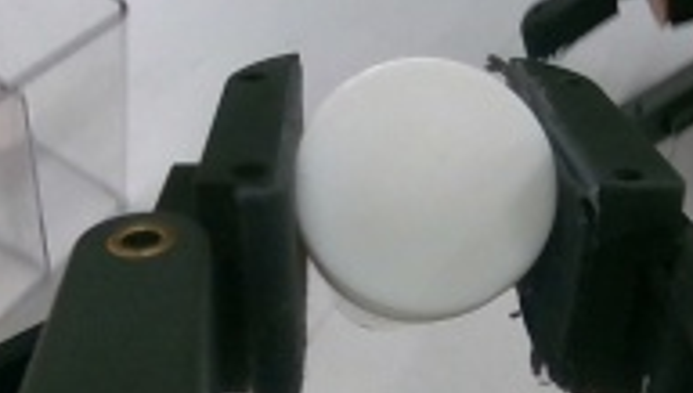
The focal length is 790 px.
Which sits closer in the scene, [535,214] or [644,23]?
[535,214]

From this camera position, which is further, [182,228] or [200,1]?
[200,1]

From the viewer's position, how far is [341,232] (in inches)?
3.72

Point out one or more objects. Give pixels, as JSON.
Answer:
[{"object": "clear plastic organiser", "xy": [73, 37]}]

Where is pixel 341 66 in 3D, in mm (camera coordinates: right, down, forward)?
(-3, -60, 362)

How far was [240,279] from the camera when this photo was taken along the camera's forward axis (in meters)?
0.086

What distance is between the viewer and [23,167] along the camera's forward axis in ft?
0.698

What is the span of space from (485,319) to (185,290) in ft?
0.732

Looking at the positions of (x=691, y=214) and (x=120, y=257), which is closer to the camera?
(x=120, y=257)

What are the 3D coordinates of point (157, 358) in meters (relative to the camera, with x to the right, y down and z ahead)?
(-0.015, 0.013, 0.063)

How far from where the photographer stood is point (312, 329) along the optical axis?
265 mm

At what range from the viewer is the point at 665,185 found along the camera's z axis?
0.271 feet

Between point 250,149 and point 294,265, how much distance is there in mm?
14

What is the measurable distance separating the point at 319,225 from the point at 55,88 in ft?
0.452

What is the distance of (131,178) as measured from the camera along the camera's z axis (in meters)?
0.293

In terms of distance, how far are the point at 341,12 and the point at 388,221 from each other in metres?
0.310

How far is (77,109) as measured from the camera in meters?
0.222

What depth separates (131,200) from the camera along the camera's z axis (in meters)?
0.287
